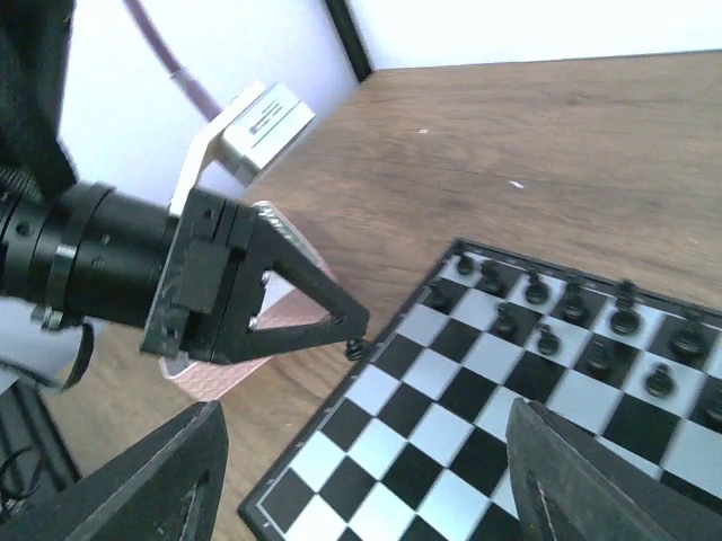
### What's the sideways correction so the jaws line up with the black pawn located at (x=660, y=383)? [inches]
6.7 right

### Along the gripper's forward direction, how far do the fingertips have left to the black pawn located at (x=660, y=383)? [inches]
5.1

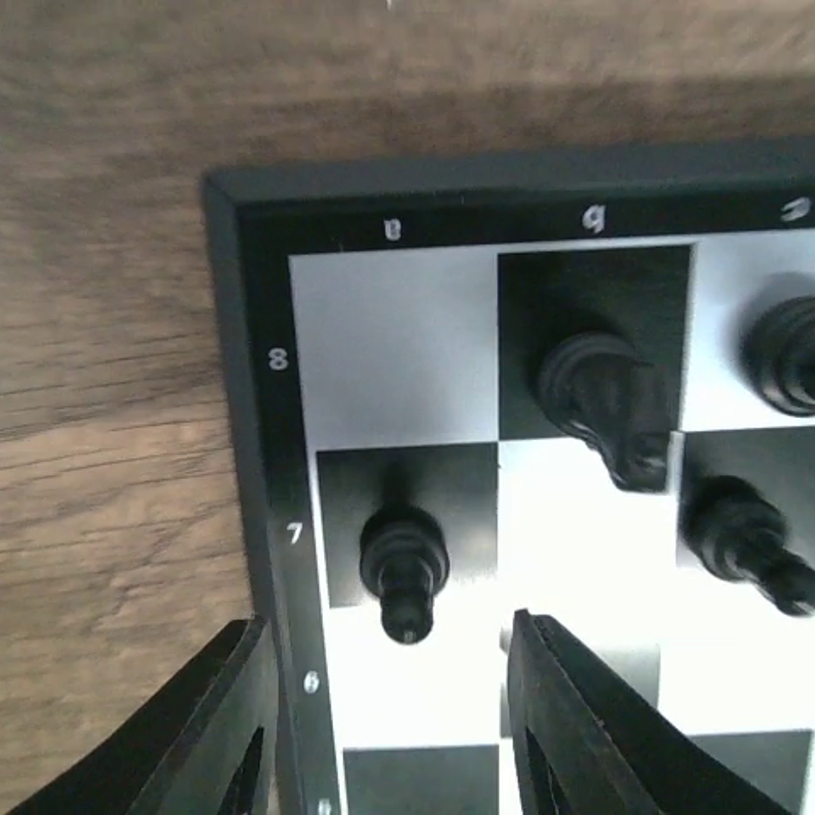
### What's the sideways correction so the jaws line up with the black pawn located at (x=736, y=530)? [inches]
2.3 right

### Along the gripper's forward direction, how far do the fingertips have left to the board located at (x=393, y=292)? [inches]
1.4

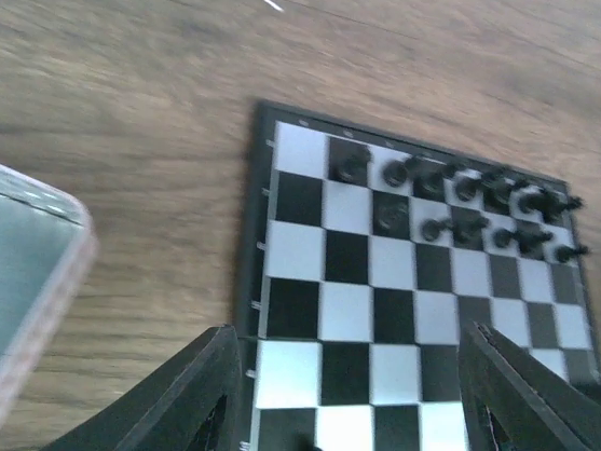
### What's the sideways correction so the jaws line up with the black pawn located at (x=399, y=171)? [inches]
1.4 right

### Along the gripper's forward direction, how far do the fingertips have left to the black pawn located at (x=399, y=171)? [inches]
7.8

